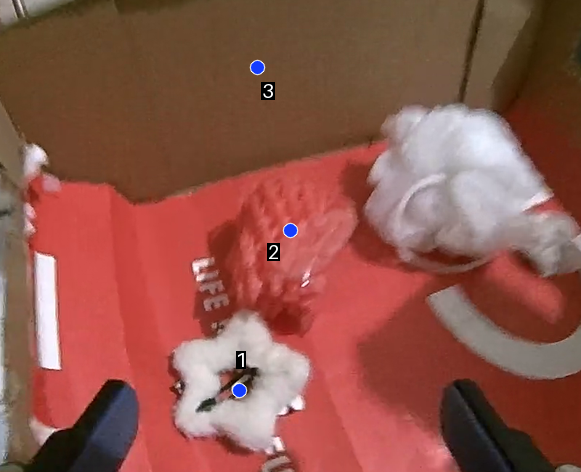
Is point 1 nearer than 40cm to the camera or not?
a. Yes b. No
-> a
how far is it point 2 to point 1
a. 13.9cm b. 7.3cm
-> b
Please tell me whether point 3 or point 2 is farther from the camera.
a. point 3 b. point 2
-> a
